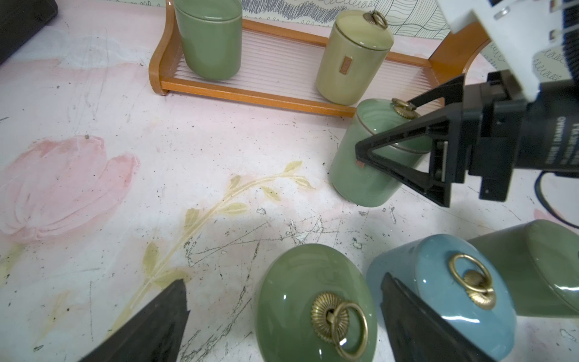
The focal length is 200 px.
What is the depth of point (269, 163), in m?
0.25
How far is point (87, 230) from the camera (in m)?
0.18
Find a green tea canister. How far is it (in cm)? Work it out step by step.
Position in the image: (210, 40)
Edges: (181, 40), (241, 40)
Size in the image = 241 - 181 = 60 px
Physical size ≈ 7.0 cm
Distance from the camera = focal length × physical size / size in the image = 200 × 7.0 / 60 = 23.3 cm
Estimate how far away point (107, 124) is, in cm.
23.4
